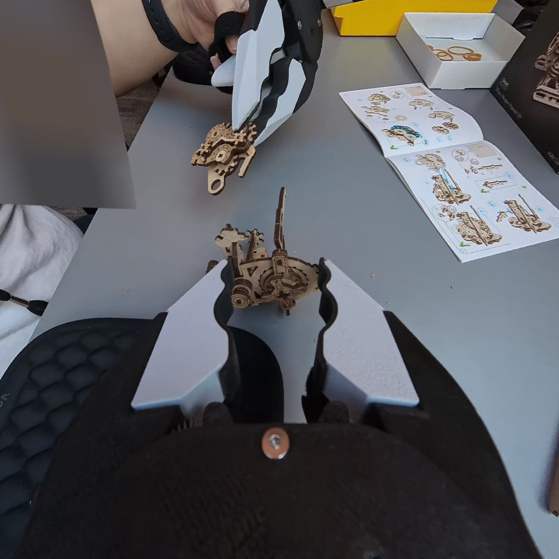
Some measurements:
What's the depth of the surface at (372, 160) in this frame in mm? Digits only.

282

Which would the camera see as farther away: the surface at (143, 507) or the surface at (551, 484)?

surface at (551, 484)

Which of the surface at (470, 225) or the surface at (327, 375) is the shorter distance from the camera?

surface at (327, 375)

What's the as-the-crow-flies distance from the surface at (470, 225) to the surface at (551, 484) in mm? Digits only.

206

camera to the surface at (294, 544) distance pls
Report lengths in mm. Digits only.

38

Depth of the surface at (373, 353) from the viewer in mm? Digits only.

75

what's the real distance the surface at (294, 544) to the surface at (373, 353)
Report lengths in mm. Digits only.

50

